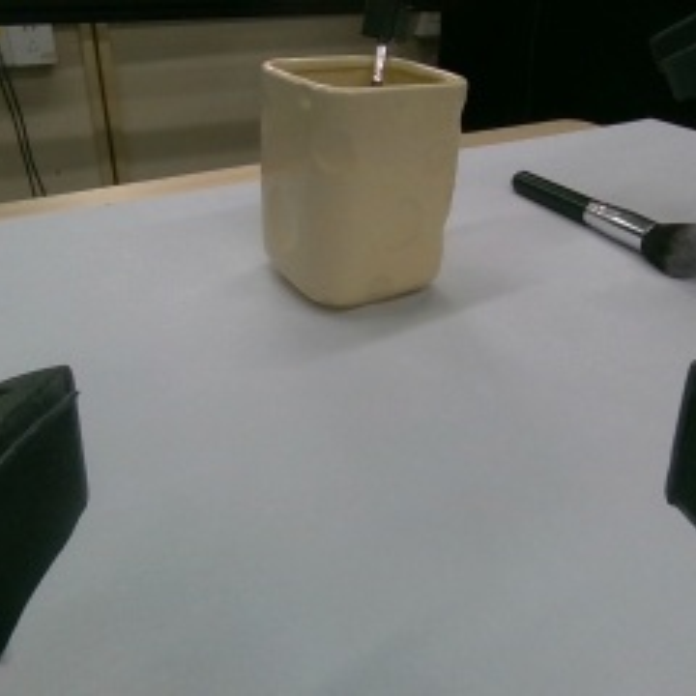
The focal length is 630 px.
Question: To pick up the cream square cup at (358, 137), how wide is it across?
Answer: 3.8 inches

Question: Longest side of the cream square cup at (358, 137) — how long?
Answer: 5.3 inches

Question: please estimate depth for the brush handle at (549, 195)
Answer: 17.7 inches

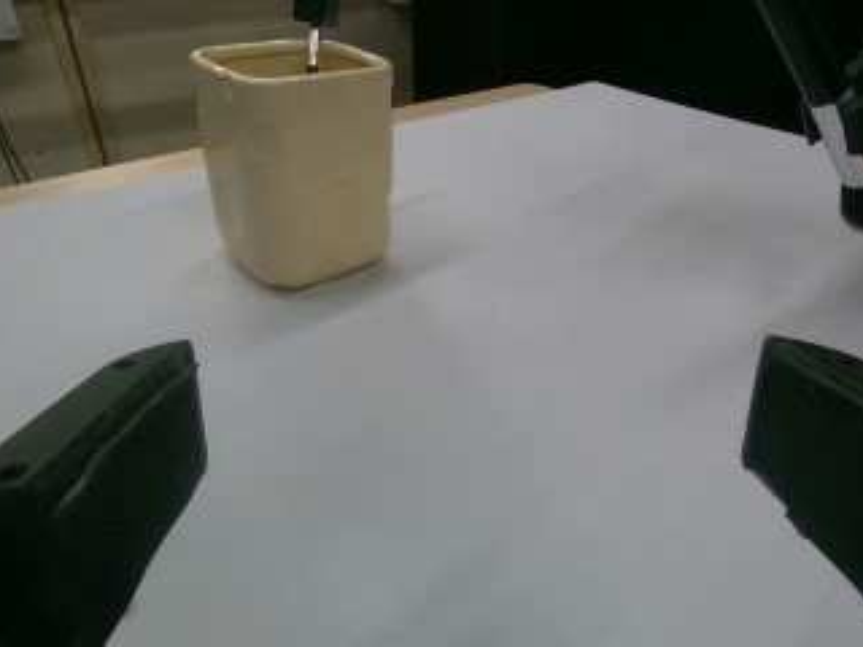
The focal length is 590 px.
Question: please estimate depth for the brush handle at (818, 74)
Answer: 9.6 inches

